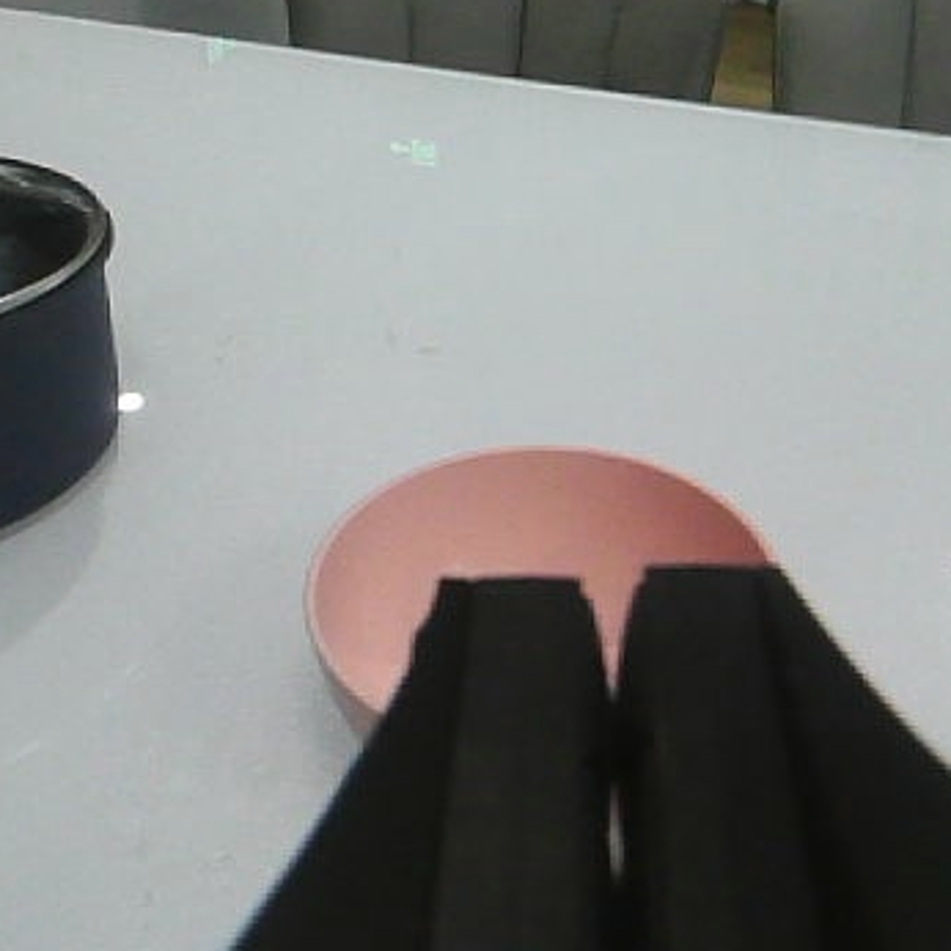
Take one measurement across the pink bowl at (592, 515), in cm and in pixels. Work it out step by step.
Actual size: about 13.6 cm
Edges: (310, 621), (736, 512)
Apparent size = sqrt((736 - 310)^2 + (621 - 512)^2) = 440 px
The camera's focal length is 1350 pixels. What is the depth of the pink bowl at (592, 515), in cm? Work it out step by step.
Distance from the camera = focal length * actual size / apparent size = 1350 * 13.6 / 440 = 41.7 cm
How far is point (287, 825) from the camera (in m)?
0.377
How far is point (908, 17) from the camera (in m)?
1.274
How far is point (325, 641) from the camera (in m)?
0.376
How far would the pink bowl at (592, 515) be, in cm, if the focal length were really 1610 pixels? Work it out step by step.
Distance from the camera = focal length * actual size / apparent size = 1610 * 13.6 / 440 = 49.8 cm
